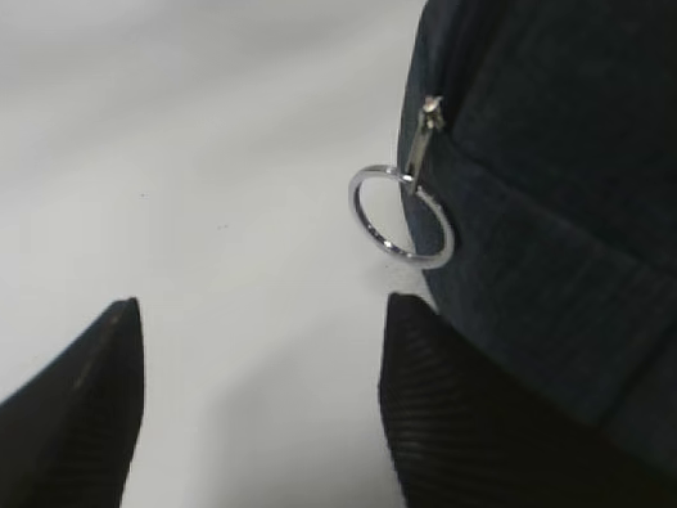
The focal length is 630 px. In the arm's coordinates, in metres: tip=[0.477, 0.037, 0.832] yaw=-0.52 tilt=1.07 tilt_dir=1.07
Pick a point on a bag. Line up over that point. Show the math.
Bag: at (549, 156)
Where the gripper would land: (266, 452)
Offset right in the image ≈ 0.050 m
Offset up in the image ≈ 0.019 m
Image right, in the arm's axes = (cos(yaw), sin(yaw)) = (cos(-0.52), sin(-0.52)) = (0.868, -0.497)
Image up, in the arm's axes = (-sin(yaw), cos(yaw)) = (0.497, 0.868)
Move = offset right * image right + offset up * image up = 0.050 * (0.868, -0.497) + 0.019 * (0.497, 0.868) = (0.053, -0.008) m
Goal = tip + move = (0.477, 0.037) + (0.053, -0.008) = (0.530, 0.029) m
Distance to move = sqrt(0.053^2 + (-0.008)^2) = 0.054 m
Lined up before the move (within 0.02 m)? 0.054 >= 0.02, so no
